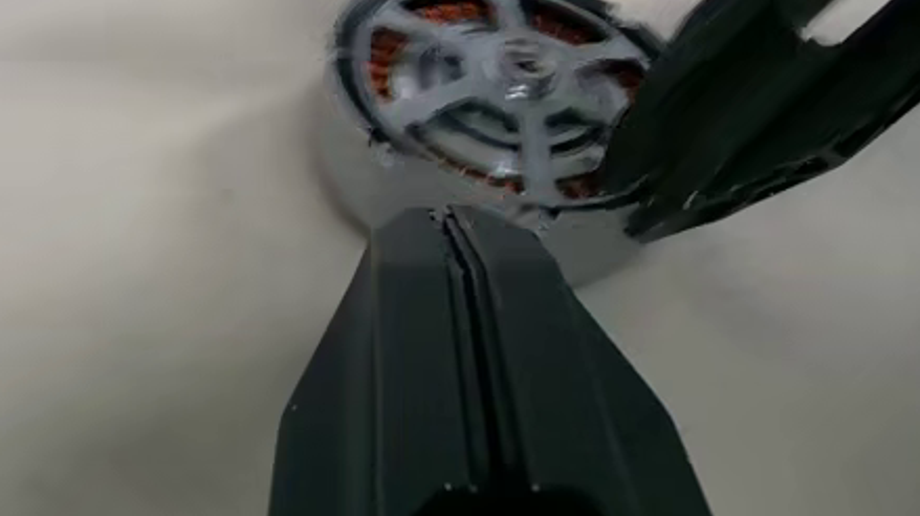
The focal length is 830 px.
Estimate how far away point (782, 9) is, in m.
0.163
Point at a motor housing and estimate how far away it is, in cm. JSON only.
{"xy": [392, 170], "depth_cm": 16.5}
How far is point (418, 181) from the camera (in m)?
0.164
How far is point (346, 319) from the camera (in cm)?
7.5
